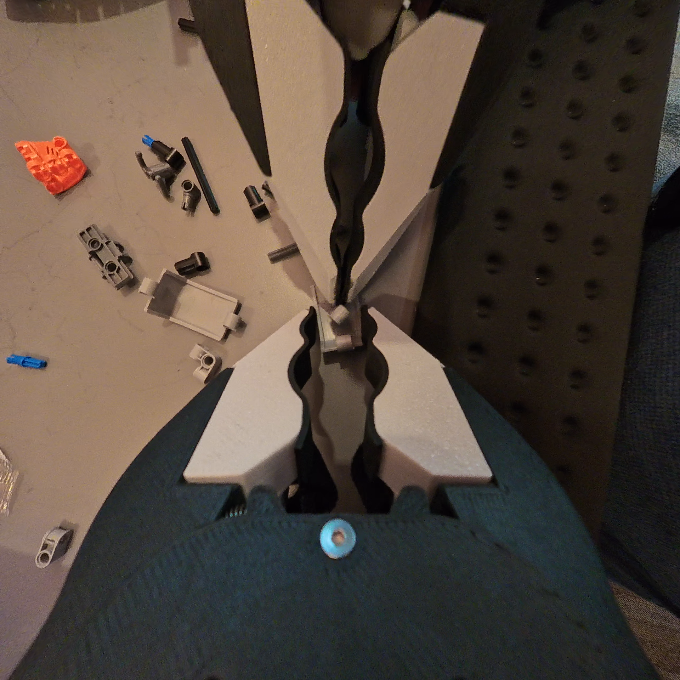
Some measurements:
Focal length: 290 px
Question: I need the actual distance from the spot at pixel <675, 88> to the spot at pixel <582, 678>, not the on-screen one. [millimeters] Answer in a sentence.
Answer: Going straight from the spot at pixel <675, 88> to the spot at pixel <582, 678> covers 1836 mm.

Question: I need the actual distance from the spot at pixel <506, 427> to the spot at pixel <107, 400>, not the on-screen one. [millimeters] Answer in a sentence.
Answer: Going straight from the spot at pixel <506, 427> to the spot at pixel <107, 400> covers 184 mm.

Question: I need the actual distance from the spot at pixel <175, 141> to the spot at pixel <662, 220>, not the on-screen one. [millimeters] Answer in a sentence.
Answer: Going straight from the spot at pixel <175, 141> to the spot at pixel <662, 220> covers 256 mm.

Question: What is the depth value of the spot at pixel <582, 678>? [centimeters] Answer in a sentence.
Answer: The spot at pixel <582, 678> is at a depth of 3.6 cm.

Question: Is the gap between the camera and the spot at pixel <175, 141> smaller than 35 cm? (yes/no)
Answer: Yes

